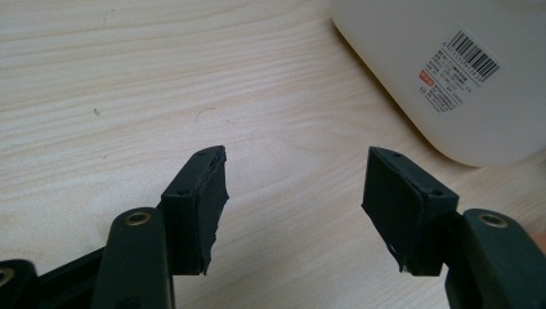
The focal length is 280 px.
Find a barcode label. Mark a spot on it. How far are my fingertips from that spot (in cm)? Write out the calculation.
Where the fingertips would meet: at (296, 173), depth: about 11.4 cm
Barcode label: at (477, 59), depth: about 12.3 cm
Forward = object depth - fingertip depth = 12.3 - 11.4 = 0.9 cm
Right of the fingertips: about 8.1 cm
Down from the fingertips: about -5.0 cm
Distance = sqrt(forward^2 + right^2 + down^2) = sqrt(0.9^2 + 8.1^2 + (-5.0)^2) = 9.6 cm
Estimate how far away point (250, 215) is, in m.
0.135
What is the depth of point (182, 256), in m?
0.067
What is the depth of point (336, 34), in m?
0.216
